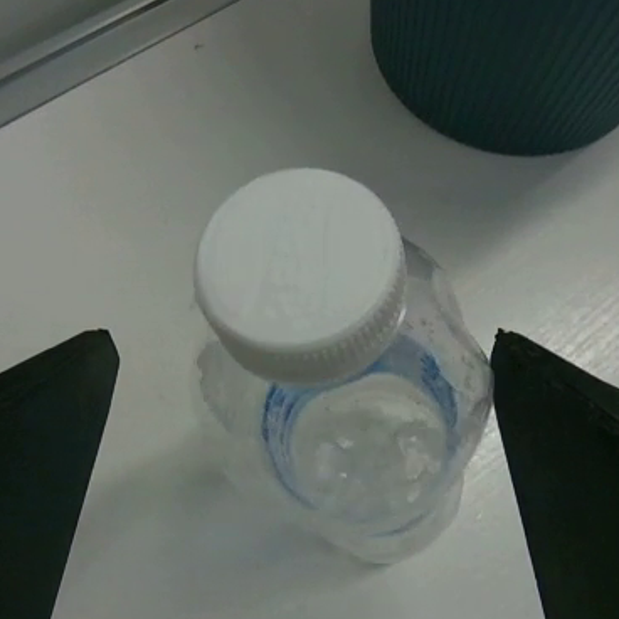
tool tip to the white-capped bottle: 49 mm
the white cap offset left or right: right: 2 mm
the white cap depth estimate: 107 mm
